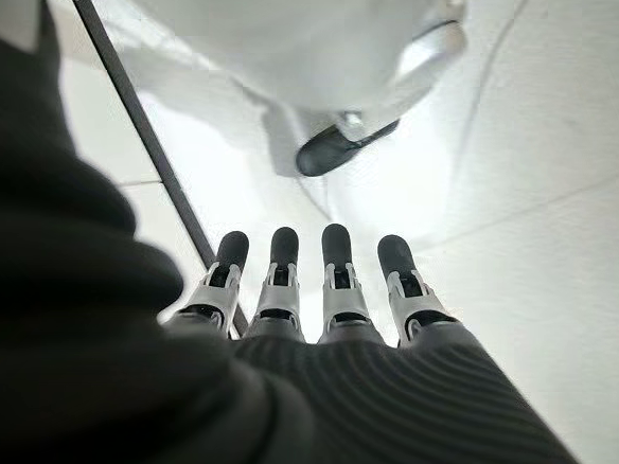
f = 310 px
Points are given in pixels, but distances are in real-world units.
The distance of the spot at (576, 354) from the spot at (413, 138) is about 42.8 cm.
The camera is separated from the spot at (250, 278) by 56.5 cm.
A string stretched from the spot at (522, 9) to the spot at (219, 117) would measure 46.5 cm.
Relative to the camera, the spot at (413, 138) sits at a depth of 50.2 cm.
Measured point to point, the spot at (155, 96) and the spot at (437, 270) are 56.2 cm apart.
